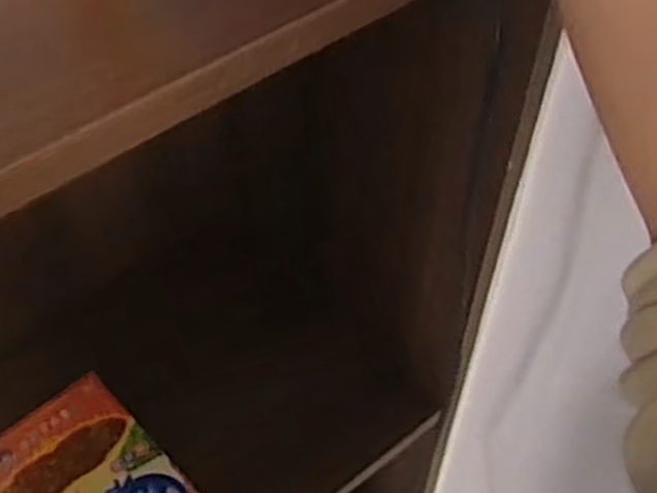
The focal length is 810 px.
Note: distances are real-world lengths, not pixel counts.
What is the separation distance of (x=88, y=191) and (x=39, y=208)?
5.2cm

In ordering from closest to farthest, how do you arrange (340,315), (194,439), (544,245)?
(544,245) → (340,315) → (194,439)

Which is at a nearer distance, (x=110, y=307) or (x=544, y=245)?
(x=544, y=245)

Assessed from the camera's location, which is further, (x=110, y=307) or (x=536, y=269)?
(x=110, y=307)

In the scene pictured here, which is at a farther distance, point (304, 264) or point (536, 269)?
point (304, 264)

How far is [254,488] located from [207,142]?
0.356 meters

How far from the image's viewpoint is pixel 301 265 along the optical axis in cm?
76.2

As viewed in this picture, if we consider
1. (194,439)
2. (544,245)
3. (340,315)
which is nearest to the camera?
(544,245)

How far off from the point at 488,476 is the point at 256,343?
0.250 meters

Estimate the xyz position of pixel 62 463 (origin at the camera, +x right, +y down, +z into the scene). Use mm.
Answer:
(-212, 174, 629)

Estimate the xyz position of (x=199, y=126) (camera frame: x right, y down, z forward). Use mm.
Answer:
(-121, -112, 754)

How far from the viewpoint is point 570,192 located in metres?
0.493

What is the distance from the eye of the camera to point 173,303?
81.4cm

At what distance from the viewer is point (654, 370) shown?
0.284m

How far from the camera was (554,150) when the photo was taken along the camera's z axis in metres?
0.480

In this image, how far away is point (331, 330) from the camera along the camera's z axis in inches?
30.10

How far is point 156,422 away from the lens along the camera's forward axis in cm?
83.5

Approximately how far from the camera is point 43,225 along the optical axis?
2.596 feet

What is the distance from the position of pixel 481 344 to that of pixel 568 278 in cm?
12.8

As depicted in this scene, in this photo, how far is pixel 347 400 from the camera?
77.6 centimetres

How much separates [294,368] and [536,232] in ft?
1.078

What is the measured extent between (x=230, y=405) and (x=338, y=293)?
0.584 feet

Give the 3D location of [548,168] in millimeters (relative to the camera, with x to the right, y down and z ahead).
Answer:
(130, -46, 495)
